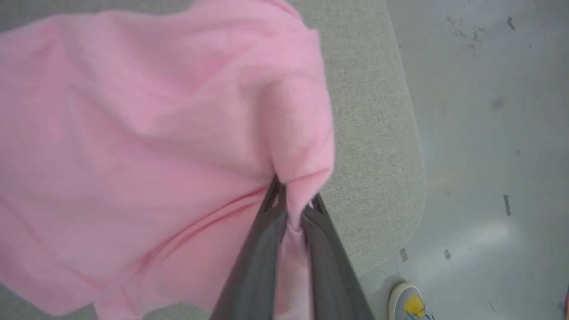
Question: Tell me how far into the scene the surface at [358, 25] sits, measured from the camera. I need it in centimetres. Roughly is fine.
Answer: 21 centimetres.

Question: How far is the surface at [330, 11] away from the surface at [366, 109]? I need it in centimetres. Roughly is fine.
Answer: 10 centimetres.

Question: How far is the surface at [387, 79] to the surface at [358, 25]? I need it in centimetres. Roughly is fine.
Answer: 6 centimetres.

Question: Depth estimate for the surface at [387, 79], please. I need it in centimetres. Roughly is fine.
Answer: 21 centimetres.

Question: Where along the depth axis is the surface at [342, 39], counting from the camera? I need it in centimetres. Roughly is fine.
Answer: 20 centimetres.

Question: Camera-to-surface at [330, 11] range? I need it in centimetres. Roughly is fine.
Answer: 20 centimetres.

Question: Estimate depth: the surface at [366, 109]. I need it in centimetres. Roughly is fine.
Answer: 19 centimetres.

